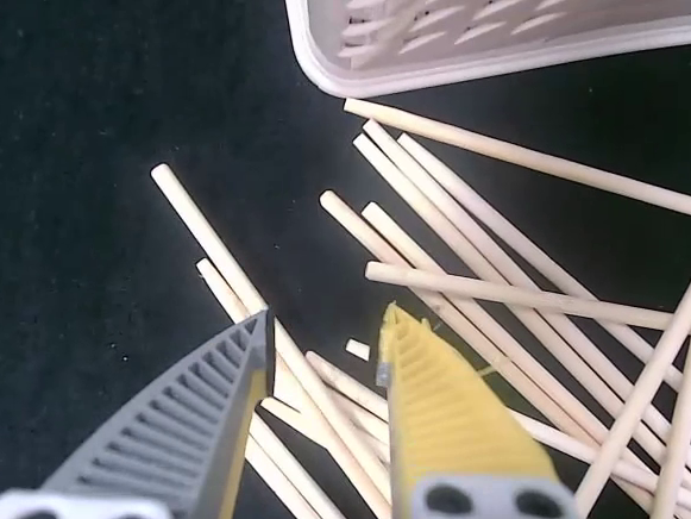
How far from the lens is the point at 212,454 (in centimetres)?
8.7

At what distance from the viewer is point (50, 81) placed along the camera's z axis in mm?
174

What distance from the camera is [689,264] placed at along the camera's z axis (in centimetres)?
18.1

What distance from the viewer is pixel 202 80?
0.575ft

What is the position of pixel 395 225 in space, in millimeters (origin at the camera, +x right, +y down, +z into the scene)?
(16, -11, 177)

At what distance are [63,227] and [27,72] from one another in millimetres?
53

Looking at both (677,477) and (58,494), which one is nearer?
(58,494)

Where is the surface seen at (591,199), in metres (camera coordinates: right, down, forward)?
(0.080, -0.020, 0.180)

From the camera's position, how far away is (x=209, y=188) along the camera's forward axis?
17.5cm

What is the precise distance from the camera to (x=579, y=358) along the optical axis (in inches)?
6.98

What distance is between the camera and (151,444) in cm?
8.8

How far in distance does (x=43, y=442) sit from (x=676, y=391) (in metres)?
0.205

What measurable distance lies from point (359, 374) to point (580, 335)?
0.072m

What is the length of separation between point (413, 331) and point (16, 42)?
159 millimetres

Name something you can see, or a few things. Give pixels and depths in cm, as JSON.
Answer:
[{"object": "chopsticks", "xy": [495, 294], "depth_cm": 17.5}]

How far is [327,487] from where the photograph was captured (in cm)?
17.8

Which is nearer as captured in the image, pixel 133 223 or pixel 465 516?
pixel 465 516
